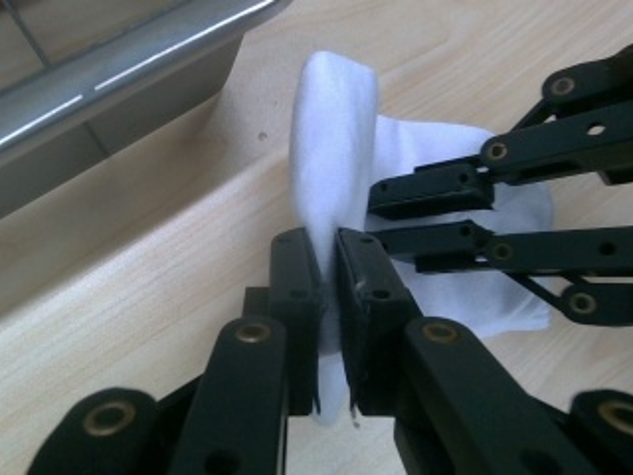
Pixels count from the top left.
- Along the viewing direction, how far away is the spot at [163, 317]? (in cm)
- It's 15.2 centimeters away.
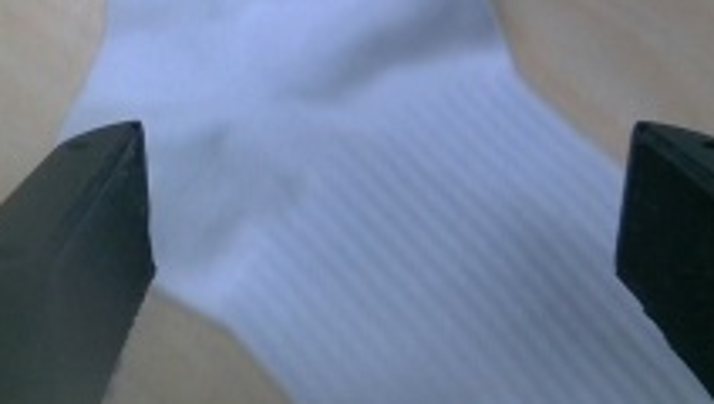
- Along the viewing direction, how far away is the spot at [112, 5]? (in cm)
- It's 15.5 centimeters away.
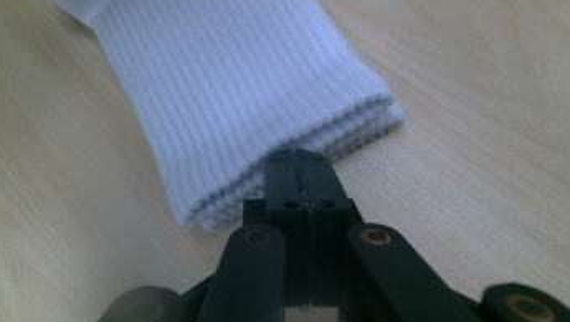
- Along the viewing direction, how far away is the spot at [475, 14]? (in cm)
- It's 12.3 centimeters away.
